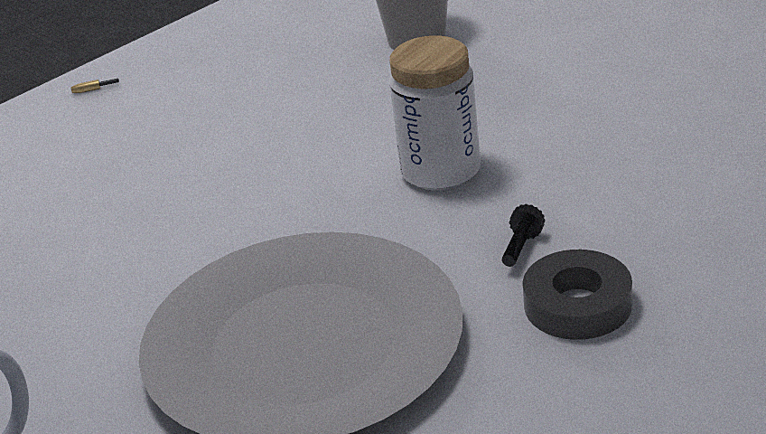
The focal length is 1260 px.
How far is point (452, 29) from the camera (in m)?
1.18
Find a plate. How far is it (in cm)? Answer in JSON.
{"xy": [301, 336], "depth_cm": 82.8}
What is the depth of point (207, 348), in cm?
82.7
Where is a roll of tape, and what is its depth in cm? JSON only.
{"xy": [581, 310], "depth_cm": 79.4}
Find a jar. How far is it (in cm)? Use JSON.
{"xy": [434, 112], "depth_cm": 91.2}
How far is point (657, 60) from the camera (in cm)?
108.4
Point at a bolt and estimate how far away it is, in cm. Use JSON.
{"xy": [523, 230], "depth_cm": 87.7}
